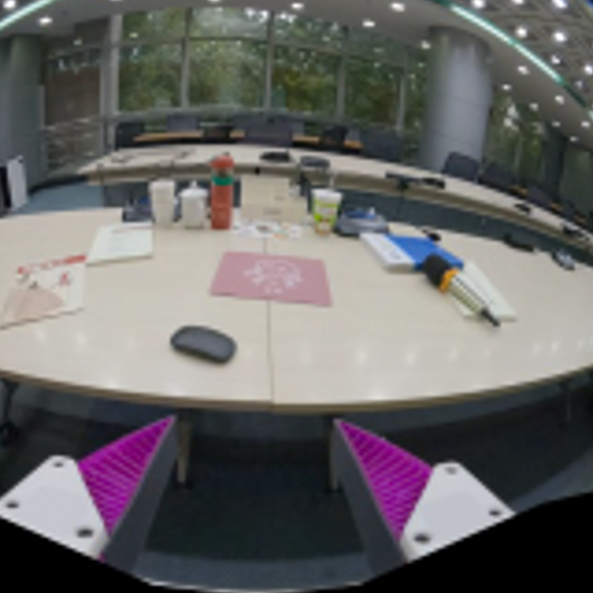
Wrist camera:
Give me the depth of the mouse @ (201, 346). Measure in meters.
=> 0.503
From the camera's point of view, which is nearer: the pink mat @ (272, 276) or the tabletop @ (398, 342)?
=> tabletop
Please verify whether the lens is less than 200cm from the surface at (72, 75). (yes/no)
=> no
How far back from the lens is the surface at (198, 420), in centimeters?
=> 127.9
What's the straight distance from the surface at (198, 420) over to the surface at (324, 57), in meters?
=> 5.632
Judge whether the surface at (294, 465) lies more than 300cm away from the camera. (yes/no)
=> no
